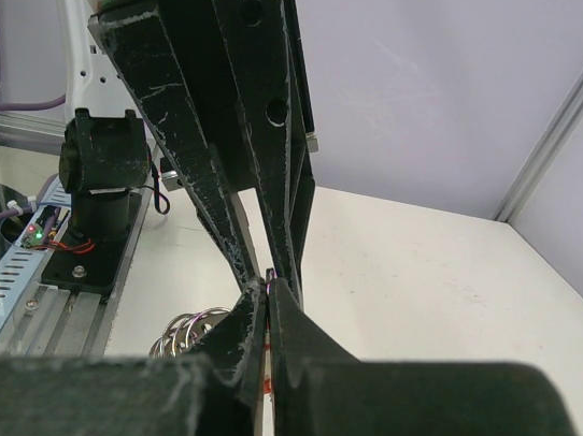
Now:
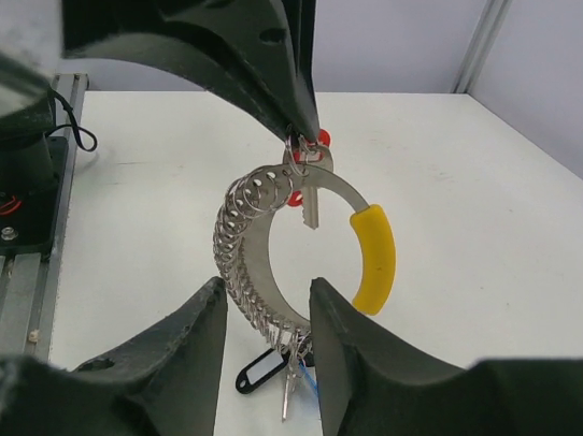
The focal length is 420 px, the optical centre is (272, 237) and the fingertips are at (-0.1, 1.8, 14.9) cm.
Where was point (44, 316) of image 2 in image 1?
[94, 353]
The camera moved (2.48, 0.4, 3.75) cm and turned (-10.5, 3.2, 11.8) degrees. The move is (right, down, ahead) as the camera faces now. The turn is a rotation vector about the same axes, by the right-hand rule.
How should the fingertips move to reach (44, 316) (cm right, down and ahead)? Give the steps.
Same point in image 1: (94, 353)
Lens distortion: small
With the camera's turn undone = (94, 353) rotated by (10.5, -3.2, -11.8) degrees = (93, 311)
Parallax in x = 93 - 44 = 49 px
Pixels from centre = 93 - 272 = -179 px
Depth = (focal length * move right - pixels from centre * move ahead) / parallax = (420 * 2.48 - (-179) * 3.75) / 49 = (1041.6 - (-671.25)) / 49 = 1712.85 / 49 = 35.0 cm
Right of the camera ≈ -19.3 cm
Down from the camera ≈ 6.7 cm
Offset = (right, down, depth) - fingertips = (-19.3, 6.7, 35.0) - (-0.1, 1.8, 14.9) = (-19.2, 4.9, 20.1) cm
Between the fingers? no
